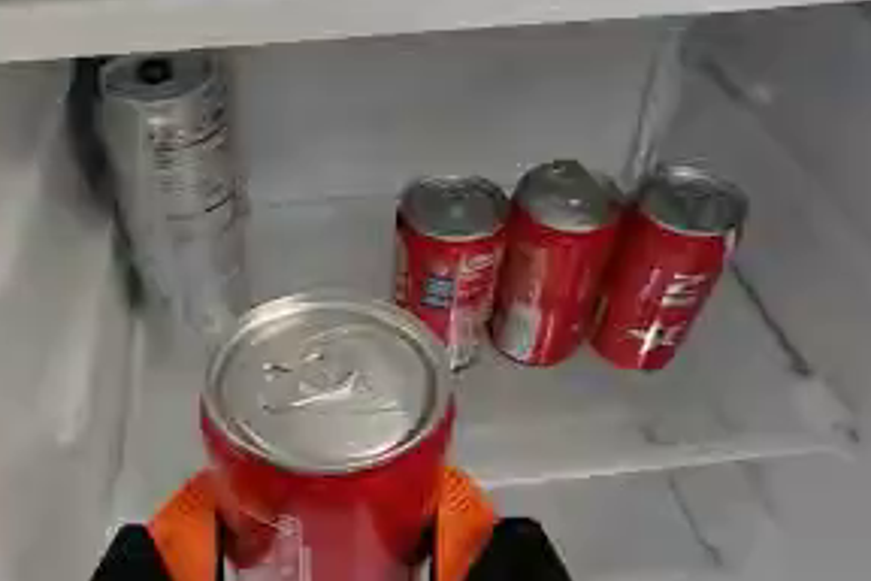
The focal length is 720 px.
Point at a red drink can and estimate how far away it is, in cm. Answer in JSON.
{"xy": [564, 207], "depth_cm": 35.6}
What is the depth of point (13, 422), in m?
0.25
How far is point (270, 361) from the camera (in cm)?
13.2
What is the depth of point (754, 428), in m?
0.40
